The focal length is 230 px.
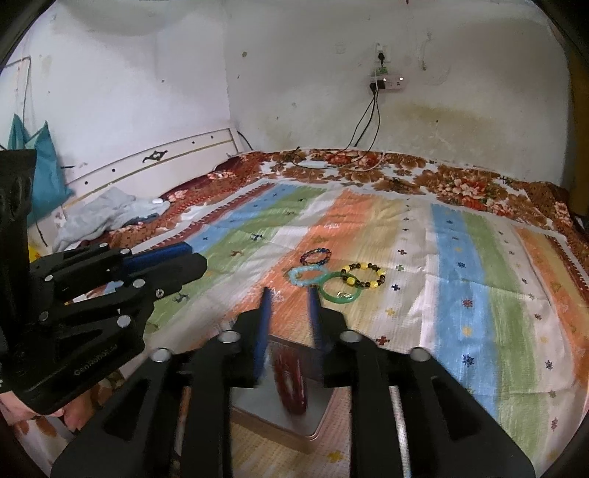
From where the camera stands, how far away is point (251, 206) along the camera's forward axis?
72.9 cm

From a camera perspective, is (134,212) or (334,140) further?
(334,140)

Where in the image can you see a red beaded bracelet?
(290, 382)

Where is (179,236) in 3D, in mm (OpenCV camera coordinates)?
(-326, -12, 589)

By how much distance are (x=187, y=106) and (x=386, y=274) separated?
128.7cm

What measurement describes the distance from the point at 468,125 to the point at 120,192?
5.188 ft

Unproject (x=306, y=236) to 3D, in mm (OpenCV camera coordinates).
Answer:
(31, -11, 538)

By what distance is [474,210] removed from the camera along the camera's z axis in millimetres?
600

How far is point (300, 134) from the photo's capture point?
1179 mm

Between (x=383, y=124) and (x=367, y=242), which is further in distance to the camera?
(x=383, y=124)

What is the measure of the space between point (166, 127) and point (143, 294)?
3.940ft

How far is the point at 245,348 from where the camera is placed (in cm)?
7.3

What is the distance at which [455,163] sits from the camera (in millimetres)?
843

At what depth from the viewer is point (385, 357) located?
2.61 inches

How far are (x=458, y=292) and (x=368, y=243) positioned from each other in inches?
9.00

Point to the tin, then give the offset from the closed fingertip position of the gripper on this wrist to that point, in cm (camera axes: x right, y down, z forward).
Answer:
(272, 428), offset (-1.8, 11.7, 0.8)

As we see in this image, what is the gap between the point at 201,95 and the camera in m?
1.061

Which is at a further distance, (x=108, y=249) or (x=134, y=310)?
(x=108, y=249)

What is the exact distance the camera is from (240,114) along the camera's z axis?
1.272 metres
